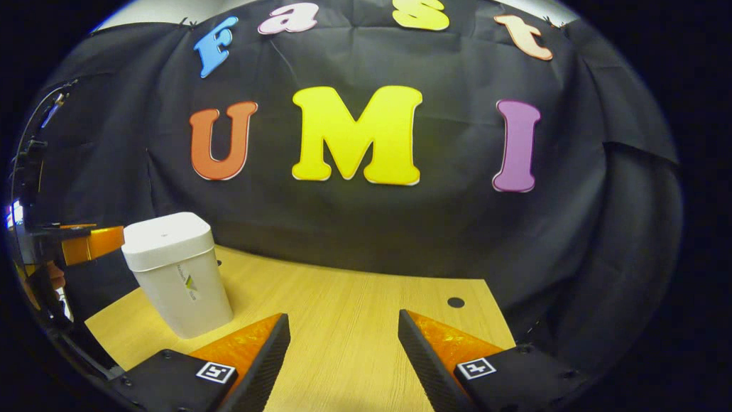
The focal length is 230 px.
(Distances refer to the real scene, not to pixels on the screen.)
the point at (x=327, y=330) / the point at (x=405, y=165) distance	49.1cm
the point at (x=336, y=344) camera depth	39.5cm
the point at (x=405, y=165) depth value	57.4cm
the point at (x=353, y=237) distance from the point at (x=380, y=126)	35.5cm
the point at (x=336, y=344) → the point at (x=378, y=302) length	18.2cm
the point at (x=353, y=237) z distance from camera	63.7cm
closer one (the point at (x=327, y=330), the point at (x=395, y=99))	the point at (x=327, y=330)
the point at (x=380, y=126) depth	56.3cm
